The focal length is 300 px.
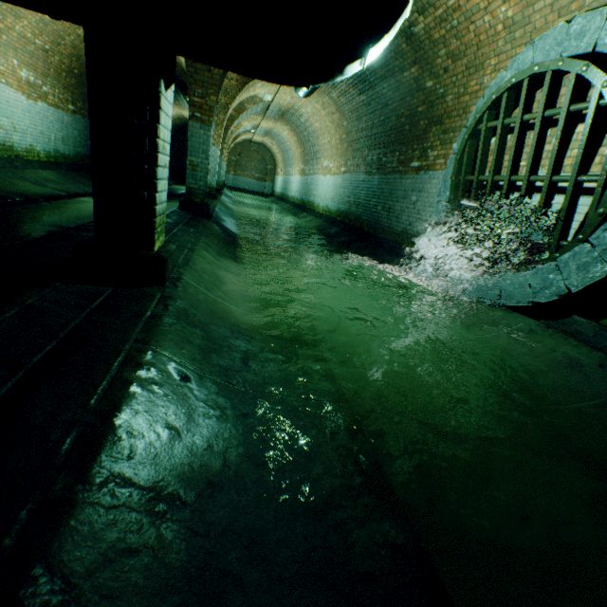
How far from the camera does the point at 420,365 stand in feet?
10.2

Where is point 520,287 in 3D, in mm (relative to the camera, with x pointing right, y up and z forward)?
(2834, 205, 3969)

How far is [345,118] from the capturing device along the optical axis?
10383 millimetres

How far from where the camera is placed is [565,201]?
3500mm

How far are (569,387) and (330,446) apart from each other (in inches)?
105

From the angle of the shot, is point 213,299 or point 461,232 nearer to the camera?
point 213,299

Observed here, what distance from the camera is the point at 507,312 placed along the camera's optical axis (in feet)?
13.6

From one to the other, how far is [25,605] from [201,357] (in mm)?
1288

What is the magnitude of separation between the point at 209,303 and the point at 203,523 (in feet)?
6.08

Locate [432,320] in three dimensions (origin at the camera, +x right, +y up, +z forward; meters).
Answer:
(1.76, -0.23, 4.15)

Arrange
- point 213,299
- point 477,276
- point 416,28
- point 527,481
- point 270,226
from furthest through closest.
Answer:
point 270,226 → point 416,28 → point 477,276 → point 213,299 → point 527,481

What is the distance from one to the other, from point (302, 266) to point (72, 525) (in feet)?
18.3

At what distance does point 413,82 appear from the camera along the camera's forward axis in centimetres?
653

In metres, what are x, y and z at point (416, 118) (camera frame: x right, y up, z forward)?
(2.56, 4.19, 6.85)

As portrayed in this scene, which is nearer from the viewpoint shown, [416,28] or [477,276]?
[477,276]

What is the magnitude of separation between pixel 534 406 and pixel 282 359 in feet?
7.07

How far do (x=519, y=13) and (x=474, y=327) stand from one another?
4220mm

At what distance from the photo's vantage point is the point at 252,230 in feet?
27.8

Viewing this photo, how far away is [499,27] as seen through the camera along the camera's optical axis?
172 inches

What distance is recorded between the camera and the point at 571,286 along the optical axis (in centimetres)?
339

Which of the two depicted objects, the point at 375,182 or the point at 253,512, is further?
the point at 375,182

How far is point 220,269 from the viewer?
3.79 metres

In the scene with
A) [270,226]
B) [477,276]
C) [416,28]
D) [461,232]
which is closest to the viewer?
[477,276]
